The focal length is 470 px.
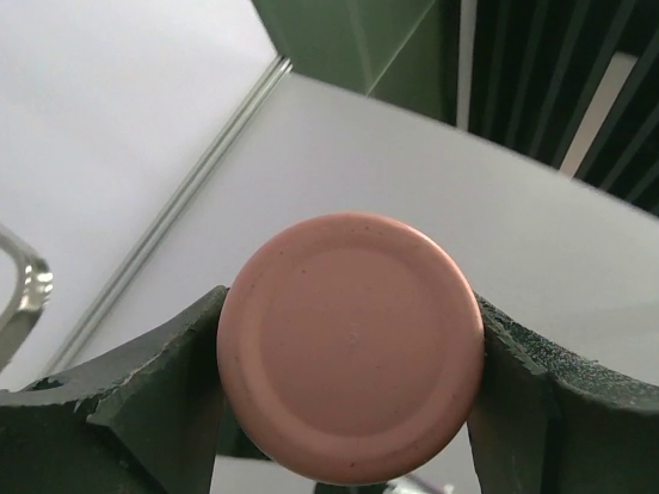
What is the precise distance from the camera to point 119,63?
2.483 ft

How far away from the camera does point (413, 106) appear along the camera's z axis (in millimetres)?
2166

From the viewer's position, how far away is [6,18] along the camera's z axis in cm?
60.4

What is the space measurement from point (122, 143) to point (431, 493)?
2.401 ft

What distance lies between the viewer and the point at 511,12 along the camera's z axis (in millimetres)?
1848

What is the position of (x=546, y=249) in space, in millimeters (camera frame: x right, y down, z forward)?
(356, 5, 752)

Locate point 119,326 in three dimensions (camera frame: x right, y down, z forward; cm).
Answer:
(-41.5, 15.7, 94.6)

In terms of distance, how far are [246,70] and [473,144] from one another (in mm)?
504

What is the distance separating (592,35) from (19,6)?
1.897 metres

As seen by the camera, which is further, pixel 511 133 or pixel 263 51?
pixel 511 133

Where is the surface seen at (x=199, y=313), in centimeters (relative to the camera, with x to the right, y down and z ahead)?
(-3.2, 1.7, 11.9)

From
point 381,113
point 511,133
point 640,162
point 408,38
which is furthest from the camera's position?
point 511,133

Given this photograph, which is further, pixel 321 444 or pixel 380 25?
pixel 380 25

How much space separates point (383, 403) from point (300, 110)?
94.2cm

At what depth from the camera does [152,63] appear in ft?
2.641

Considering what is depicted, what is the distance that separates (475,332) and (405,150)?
2.641 feet

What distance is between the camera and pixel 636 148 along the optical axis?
210.5 cm

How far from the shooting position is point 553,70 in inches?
78.39

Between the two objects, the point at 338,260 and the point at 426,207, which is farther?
the point at 426,207

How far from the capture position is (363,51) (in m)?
1.706

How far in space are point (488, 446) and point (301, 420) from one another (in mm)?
44

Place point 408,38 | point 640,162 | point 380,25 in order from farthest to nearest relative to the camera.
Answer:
point 640,162 > point 408,38 > point 380,25

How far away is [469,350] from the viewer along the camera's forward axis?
4.10 inches
